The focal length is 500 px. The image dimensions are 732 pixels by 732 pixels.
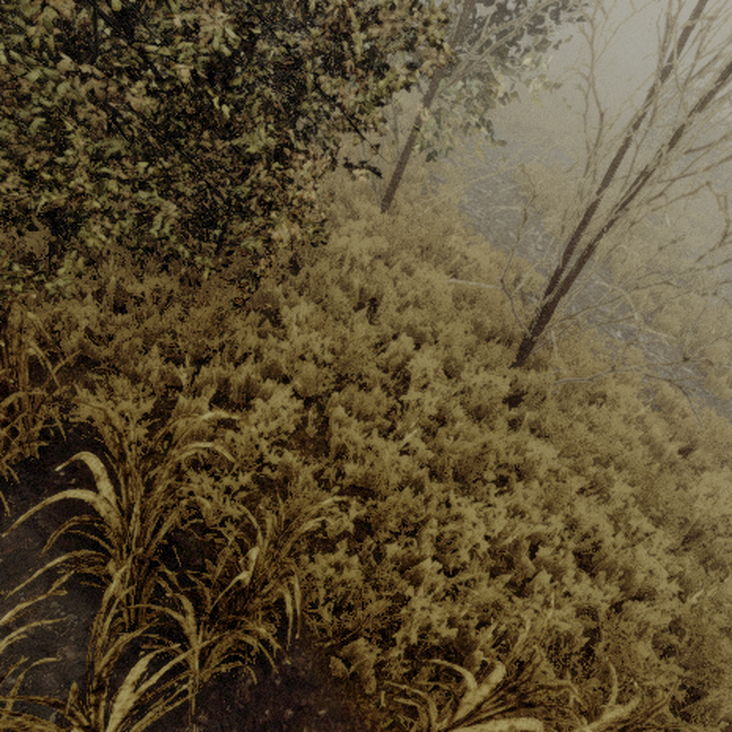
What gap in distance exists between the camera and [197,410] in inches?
182

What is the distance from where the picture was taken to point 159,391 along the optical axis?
16.0 ft

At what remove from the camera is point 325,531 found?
14.4 ft

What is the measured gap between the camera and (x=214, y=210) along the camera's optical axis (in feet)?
17.7

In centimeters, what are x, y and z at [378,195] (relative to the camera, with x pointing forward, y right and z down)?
(833, 24, -276)

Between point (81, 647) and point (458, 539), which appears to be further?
point (458, 539)

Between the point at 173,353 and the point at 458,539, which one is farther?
the point at 173,353

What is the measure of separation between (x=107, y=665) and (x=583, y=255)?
5.53m

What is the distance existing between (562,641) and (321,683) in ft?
6.27

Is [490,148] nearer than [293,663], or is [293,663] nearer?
[293,663]

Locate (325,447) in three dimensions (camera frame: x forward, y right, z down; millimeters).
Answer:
(5073, -395, 830)

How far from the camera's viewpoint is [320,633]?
3770 mm

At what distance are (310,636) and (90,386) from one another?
9.67ft

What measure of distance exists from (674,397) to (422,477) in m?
5.18

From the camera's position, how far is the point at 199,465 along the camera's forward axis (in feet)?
14.8

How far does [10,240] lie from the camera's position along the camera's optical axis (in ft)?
17.4

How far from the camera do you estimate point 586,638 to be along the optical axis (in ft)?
13.2

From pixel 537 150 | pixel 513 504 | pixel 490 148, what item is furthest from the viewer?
pixel 537 150

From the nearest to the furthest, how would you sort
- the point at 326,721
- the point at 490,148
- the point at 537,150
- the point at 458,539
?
the point at 326,721, the point at 458,539, the point at 490,148, the point at 537,150

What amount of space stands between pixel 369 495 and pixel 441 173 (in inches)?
372

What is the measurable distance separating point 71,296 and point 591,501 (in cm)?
540

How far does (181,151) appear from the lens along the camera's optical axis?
392 cm

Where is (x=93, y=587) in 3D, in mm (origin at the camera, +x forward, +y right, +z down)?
(3583, -1879, 1550)
